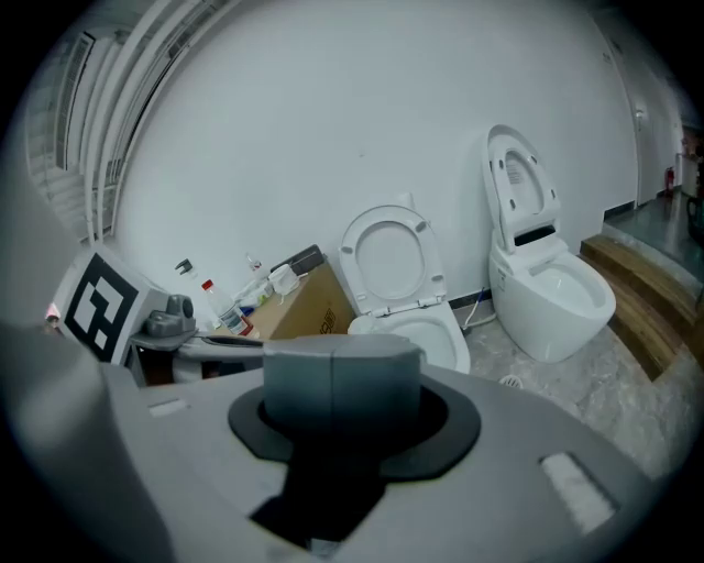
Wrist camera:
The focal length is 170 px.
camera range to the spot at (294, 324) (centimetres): 54.2
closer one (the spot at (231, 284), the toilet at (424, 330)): toilet at (424, 330)
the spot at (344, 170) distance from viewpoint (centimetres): 69.7
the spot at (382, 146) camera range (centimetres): 62.9
